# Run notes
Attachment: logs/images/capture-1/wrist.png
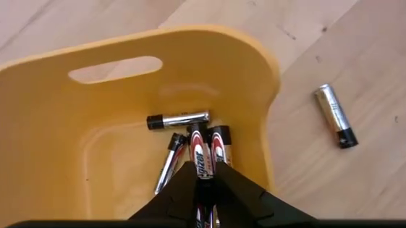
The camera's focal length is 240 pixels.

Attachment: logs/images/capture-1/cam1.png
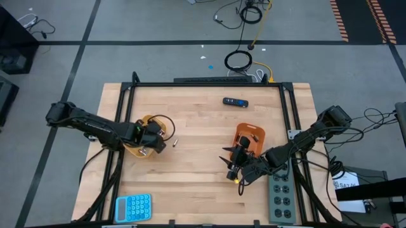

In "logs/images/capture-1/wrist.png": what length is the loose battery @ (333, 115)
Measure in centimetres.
4.4 cm.
